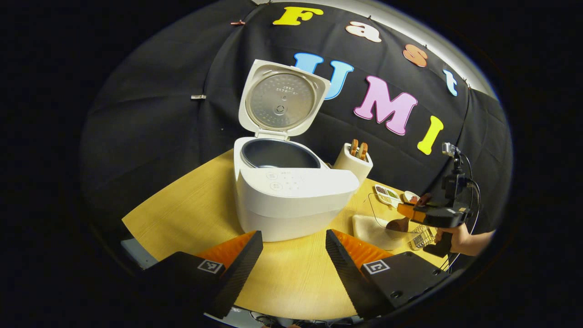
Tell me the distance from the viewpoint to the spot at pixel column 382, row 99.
0.58 metres.
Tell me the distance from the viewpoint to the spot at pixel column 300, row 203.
0.20 metres.
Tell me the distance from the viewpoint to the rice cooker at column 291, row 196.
0.19 metres.
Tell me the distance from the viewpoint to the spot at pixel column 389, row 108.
0.59 metres.
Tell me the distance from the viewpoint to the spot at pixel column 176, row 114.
0.55 metres.
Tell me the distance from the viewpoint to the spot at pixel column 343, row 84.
0.60 metres.
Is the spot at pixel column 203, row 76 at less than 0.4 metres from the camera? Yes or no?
No.
